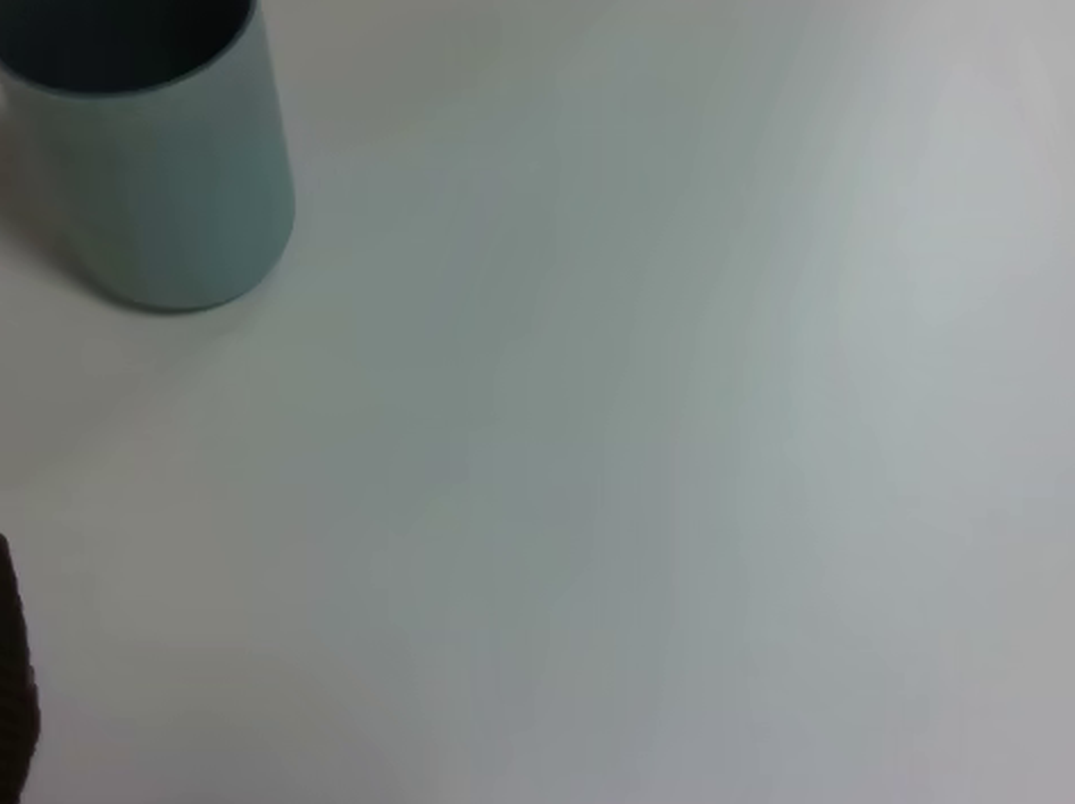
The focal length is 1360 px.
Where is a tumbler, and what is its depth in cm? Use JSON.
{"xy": [142, 98], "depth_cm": 30.9}
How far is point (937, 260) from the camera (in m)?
0.418
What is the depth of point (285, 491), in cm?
36.1
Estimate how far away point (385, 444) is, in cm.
37.1
